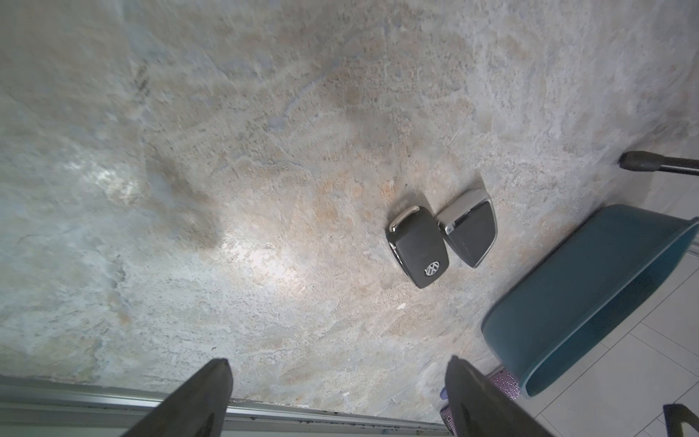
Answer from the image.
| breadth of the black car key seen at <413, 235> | 3 centimetres |
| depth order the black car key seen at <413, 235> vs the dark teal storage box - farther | the dark teal storage box |
